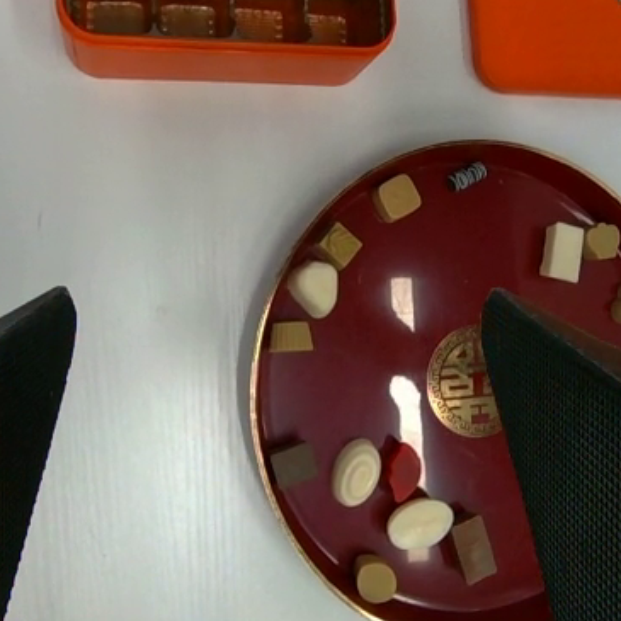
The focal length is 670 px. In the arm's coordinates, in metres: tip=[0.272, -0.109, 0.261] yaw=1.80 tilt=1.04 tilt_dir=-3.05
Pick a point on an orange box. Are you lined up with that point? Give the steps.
Orange box: pixel (319, 60)
Going straight down, the gripper lands at: (182, 321)
Error right in the picture ≈ 0.068 m
Error up in the picture ≈ 0.143 m
Picture right, in the arm's axes = (cos(yaw), sin(yaw)) = (cos(1.80), sin(1.80)) = (-0.227, 0.974)
Picture up, in the arm's axes = (-sin(yaw), cos(yaw)) = (-0.974, -0.227)
Move = error right × picture right + error up × picture up = 0.068 × (-0.227, 0.974) + 0.143 × (-0.974, -0.227) = (-0.155, 0.034) m
New position = tip + move = (0.272, -0.109) + (-0.155, 0.034) = (0.117, -0.075) m
Length of the move = √((-0.155)² + 0.034²) = 0.159 m
Lined up (within 0.02 m)? 0.159 ≥ 0.02, so no
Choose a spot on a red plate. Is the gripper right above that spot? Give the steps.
Red plate: pixel (424, 269)
Going straight down, the gripper lands at: (182, 321)
Error right in the picture ≈ 0.150 m
Error up in the picture ≈ 0.032 m
Picture right, in the arm's axes = (cos(yaw), sin(yaw)) = (cos(1.80), sin(1.80)) = (-0.227, 0.974)
Picture up, in the arm's axes = (-sin(yaw), cos(yaw)) = (-0.974, -0.227)
Move = error right × picture right + error up × picture up = 0.150 × (-0.227, 0.974) + 0.032 × (-0.974, -0.227) = (-0.065, 0.139) m
New position = tip + move = (0.272, -0.109) + (-0.065, 0.139) = (0.207, 0.030) m
Length of the move = √((-0.065)² + 0.139²) = 0.153 m
Lined up (within 0.02 m)? 0.153 ≥ 0.02, so no
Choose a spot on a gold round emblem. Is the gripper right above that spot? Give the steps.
Gold round emblem: pixel (458, 385)
Going straight down, the gripper lands at: (182, 321)
Error right in the picture ≈ 0.172 m
Error up in the picture ≈ -0.041 m
Picture right, in the arm's axes = (cos(yaw), sin(yaw)) = (cos(1.80), sin(1.80)) = (-0.227, 0.974)
Picture up, in the arm's axes = (-sin(yaw), cos(yaw)) = (-0.974, -0.227)
Move = error right × picture right + error up × picture up = 0.172 × (-0.227, 0.974) + (-0.041) × (-0.974, -0.227) = (0.001, 0.177) m
New position = tip + move = (0.272, -0.109) + (0.001, 0.177) = (0.273, 0.068) m
Length of the move = √(0.001² + 0.177²) = 0.177 m
Lined up (within 0.02 m)? 0.177 ≥ 0.02, so no
